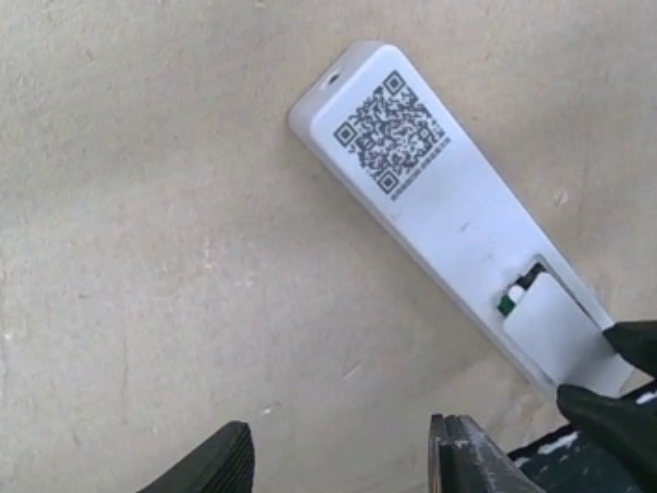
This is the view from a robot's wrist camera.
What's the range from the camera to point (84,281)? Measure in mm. 229 mm.
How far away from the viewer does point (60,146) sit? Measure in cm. 21.7 cm.
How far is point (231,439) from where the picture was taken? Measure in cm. 12.9 cm.
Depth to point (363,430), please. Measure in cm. 27.9 cm.
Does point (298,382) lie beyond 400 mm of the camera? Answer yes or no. No.
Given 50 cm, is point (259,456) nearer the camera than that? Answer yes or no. Yes.
